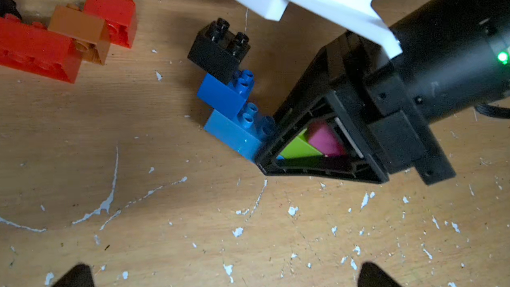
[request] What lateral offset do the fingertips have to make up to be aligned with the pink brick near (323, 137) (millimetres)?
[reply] right: 63
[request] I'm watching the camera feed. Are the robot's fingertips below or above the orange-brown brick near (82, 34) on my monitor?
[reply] Below.
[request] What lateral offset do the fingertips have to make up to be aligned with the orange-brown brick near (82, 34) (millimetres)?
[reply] left: 92
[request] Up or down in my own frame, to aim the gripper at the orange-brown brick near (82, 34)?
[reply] up
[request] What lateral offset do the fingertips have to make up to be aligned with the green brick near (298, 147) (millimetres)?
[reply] right: 52
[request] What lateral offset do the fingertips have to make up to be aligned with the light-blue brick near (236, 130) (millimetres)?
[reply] right: 12
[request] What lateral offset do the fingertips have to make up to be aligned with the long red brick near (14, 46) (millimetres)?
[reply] left: 129
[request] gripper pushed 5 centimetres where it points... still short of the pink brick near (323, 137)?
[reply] Yep.
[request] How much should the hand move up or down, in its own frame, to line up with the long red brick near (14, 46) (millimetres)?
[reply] up: 50
